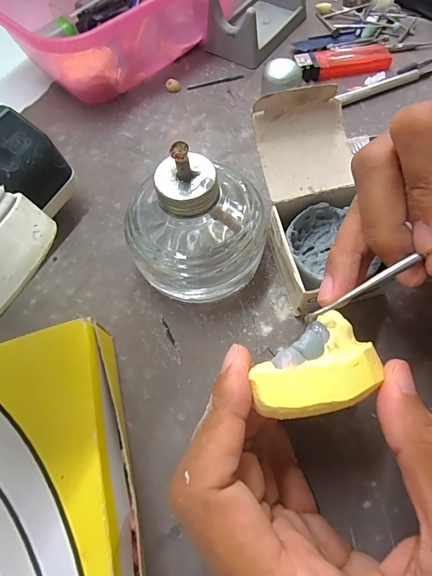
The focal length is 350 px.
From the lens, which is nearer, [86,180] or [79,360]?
[79,360]

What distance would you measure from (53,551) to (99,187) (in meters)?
0.19

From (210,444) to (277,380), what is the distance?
0.03 meters

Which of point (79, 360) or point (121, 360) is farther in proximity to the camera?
point (121, 360)

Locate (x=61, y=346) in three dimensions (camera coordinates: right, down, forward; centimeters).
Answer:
(-6.8, 2.5, 16.4)

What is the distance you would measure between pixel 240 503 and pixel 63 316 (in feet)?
0.49

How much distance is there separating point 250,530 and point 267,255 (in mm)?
143

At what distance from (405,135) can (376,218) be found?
0.03 meters

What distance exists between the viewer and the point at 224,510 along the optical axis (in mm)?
97

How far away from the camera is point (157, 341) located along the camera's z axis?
0.20 metres

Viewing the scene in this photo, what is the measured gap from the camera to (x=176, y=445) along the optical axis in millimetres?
177

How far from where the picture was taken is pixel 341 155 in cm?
18.8

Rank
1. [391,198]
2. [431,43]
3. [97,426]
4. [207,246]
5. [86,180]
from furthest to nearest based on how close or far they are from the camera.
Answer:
[431,43] > [86,180] > [207,246] > [97,426] > [391,198]

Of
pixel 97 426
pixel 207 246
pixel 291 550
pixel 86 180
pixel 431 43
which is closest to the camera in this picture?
pixel 291 550

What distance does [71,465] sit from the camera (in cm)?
14.7

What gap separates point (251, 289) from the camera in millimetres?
204

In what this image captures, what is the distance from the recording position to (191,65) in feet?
0.95

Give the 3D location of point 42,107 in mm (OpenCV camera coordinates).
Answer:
(-139, -146, 279)

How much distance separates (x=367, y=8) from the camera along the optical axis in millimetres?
294

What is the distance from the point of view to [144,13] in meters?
0.23

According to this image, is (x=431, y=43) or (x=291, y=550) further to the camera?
(x=431, y=43)

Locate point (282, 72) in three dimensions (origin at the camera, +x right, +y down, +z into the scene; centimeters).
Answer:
(4.9, -15.9, 24.1)

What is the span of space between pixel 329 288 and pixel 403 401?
1.84 inches
